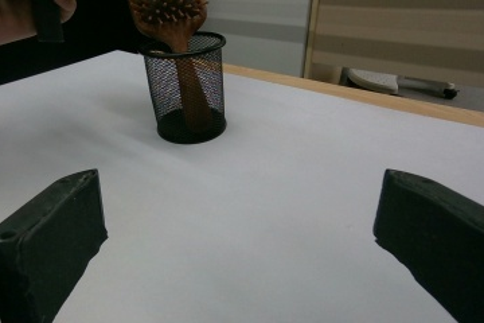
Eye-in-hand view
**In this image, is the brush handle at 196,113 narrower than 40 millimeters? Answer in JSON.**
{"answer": true}

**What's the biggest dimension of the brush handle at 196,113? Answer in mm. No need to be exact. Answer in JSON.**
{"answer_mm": 78}

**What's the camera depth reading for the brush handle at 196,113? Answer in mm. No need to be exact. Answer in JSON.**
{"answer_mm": 308}

